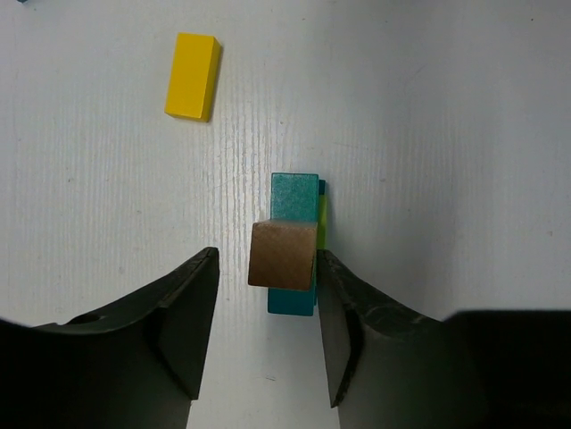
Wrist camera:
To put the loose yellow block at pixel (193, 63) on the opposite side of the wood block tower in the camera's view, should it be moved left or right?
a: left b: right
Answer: b
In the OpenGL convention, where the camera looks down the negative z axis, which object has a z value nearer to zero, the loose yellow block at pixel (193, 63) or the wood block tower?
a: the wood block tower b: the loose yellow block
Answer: a
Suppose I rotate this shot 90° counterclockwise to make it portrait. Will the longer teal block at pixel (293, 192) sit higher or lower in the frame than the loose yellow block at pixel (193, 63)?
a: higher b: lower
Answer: a
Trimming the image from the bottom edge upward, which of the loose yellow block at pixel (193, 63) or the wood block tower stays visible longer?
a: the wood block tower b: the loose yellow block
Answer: b
